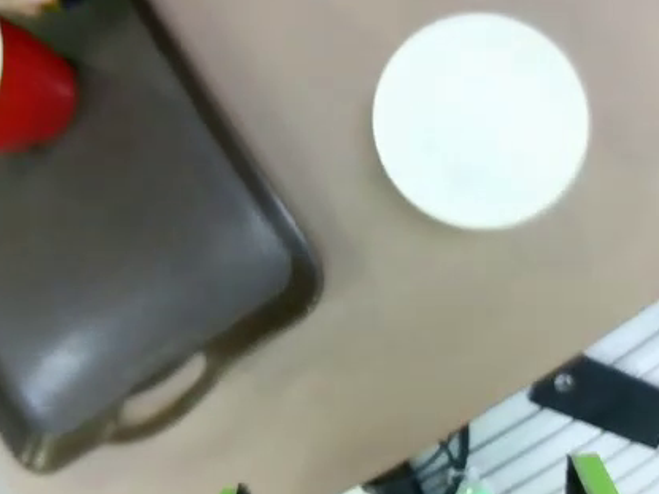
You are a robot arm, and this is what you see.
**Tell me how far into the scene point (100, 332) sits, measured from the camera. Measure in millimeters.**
around 348 millimeters

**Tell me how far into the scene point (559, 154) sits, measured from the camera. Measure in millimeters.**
around 322 millimeters

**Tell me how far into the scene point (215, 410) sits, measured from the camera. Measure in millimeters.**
around 363 millimeters

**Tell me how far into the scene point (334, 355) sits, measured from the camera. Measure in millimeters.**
around 358 millimeters

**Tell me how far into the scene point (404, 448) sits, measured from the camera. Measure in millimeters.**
around 366 millimeters

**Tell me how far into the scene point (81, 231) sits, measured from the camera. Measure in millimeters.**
around 340 millimeters

